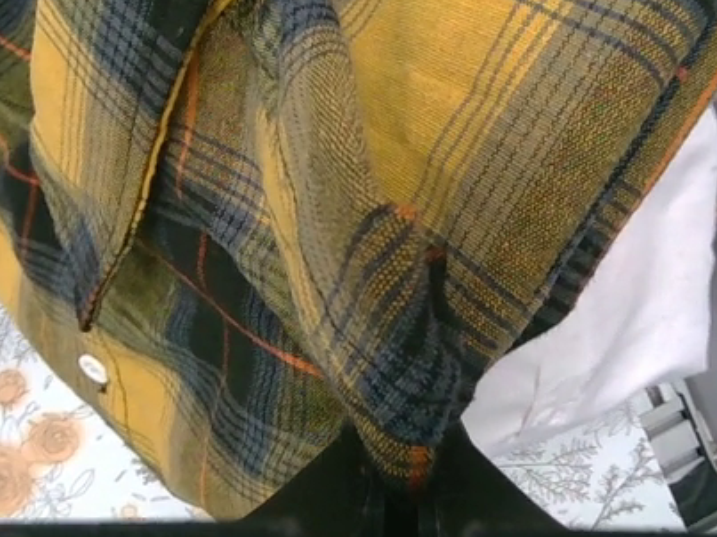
what's the real distance pixel (x=472, y=256) to pixel (x=47, y=475)
Give it in m.
approximately 0.388 m
In the actual world, pixel (x=557, y=358) is how far from pixel (x=545, y=75), in m?
approximately 0.245 m
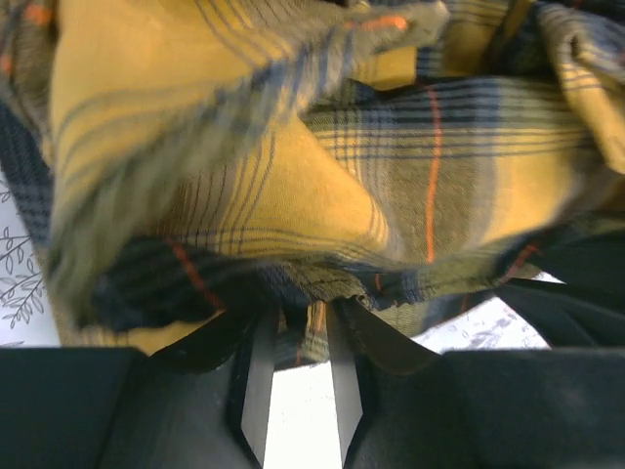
what's the real distance pixel (x=338, y=30) to pixel (x=133, y=266)
Give it in m.
approximately 0.086 m
In the actual world, pixel (x=227, y=112) is how far from pixel (x=368, y=116), in m?
approximately 0.051 m
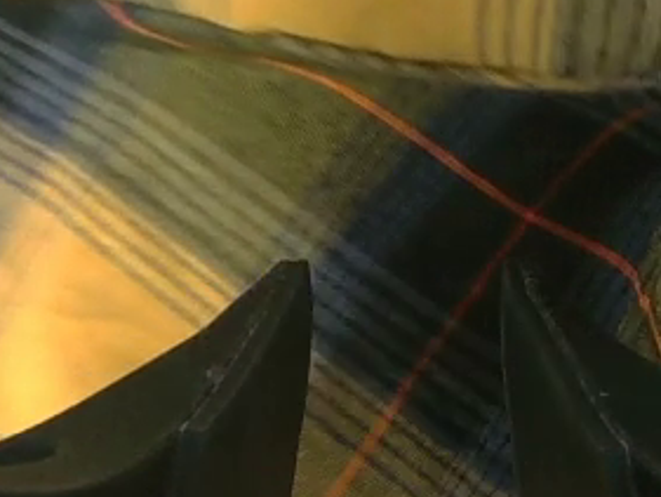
what's the real distance pixel (x=492, y=378) to pixel (x=201, y=413)
Give it in m.
approximately 0.095 m
In the actual world, pixel (x=257, y=394) is how far from pixel (x=295, y=323), in m?
approximately 0.027 m
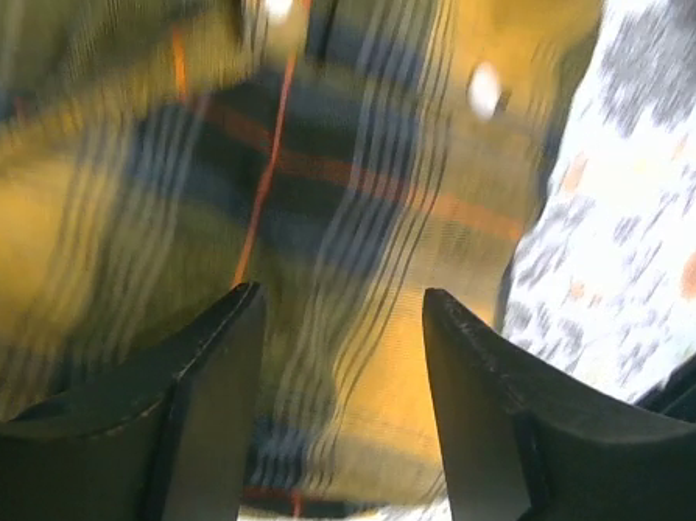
what's the real distance pixel (x=56, y=87) to pixel (x=581, y=493)
Give it in m.
approximately 0.116 m
In the actual world, pixel (x=539, y=515) is how far from pixel (x=150, y=316), in m?
approximately 0.116 m
